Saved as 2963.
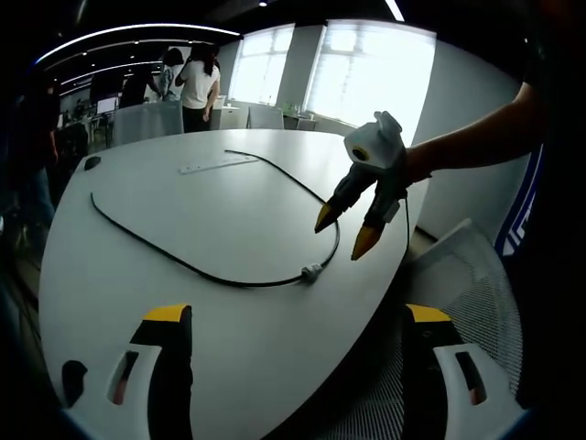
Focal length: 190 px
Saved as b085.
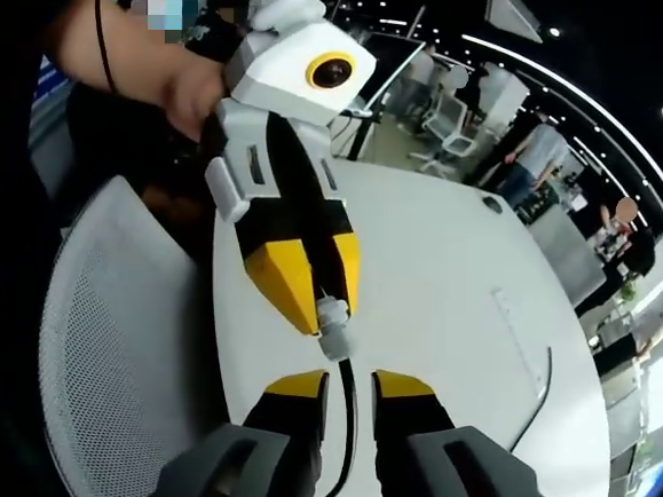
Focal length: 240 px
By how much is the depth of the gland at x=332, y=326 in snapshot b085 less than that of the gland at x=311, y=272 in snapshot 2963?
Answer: 16.3 cm
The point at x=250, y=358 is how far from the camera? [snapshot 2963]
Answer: 16.9 cm
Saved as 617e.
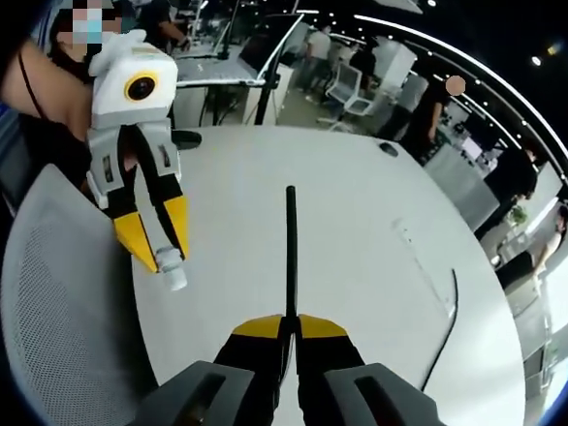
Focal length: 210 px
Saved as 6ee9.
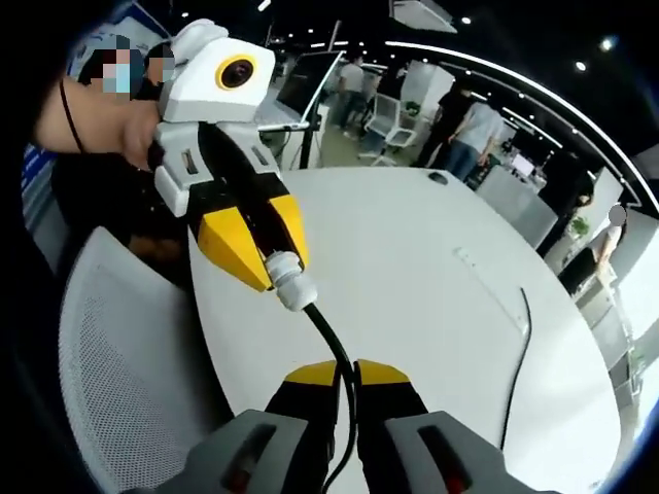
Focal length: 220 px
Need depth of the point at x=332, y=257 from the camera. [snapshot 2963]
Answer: 34.1 cm
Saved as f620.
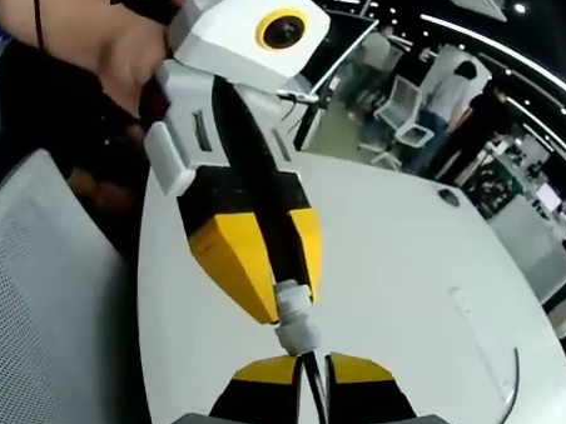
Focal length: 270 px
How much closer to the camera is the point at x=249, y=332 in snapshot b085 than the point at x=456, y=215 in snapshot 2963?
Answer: 149.7 cm
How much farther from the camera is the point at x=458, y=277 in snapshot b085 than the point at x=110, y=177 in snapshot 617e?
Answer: 36.0 cm
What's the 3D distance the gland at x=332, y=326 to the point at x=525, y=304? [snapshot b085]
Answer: 67.4 cm
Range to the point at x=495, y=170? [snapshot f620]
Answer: 198.9 cm
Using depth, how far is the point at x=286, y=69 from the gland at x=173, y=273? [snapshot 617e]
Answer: 207.4 cm
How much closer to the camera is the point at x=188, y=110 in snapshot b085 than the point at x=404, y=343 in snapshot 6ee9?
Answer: 18.6 cm
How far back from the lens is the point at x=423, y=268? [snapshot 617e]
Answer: 41.7 cm
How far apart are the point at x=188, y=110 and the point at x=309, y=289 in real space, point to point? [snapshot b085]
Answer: 14.9 cm
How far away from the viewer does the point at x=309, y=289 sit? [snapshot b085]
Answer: 11.0 cm
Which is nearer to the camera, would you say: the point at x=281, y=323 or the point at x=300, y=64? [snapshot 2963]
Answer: the point at x=281, y=323
